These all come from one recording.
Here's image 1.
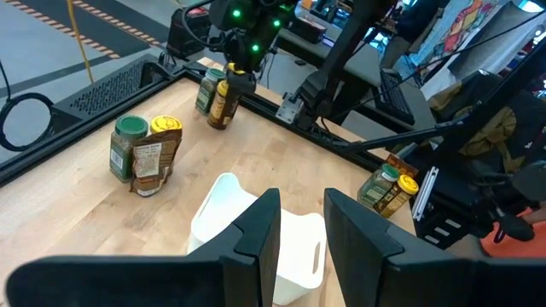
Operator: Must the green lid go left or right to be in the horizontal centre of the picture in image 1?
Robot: right
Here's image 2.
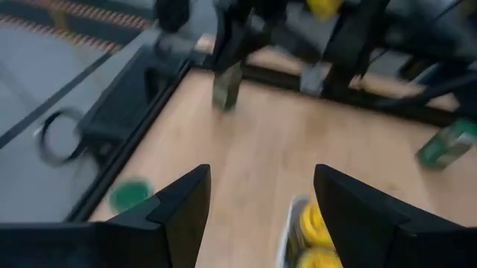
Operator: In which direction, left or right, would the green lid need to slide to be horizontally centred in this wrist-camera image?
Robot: right
